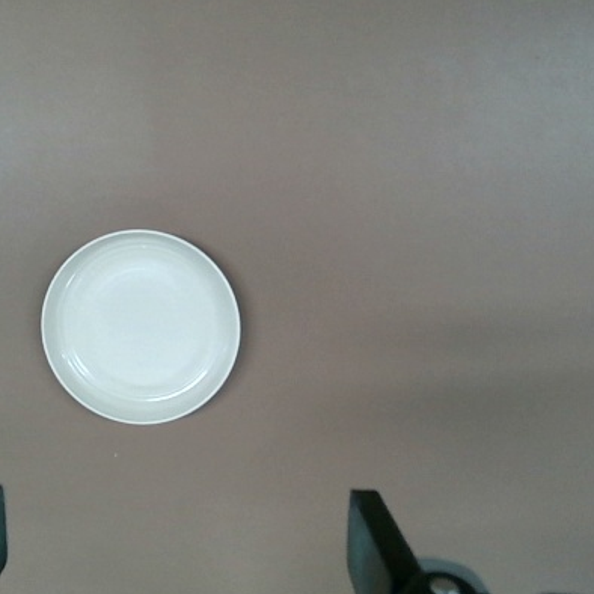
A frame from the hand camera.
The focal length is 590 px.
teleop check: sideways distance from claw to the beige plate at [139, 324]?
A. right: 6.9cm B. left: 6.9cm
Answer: B
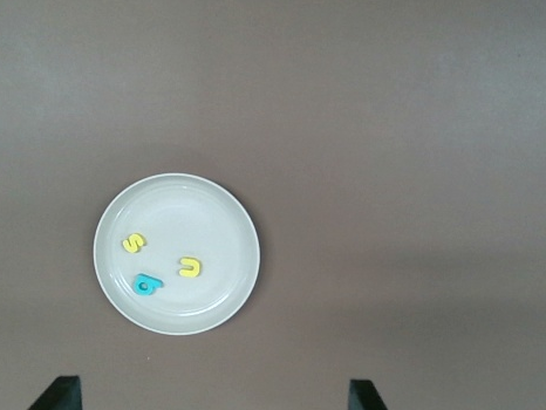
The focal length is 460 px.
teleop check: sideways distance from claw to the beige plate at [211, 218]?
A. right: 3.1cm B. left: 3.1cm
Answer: B
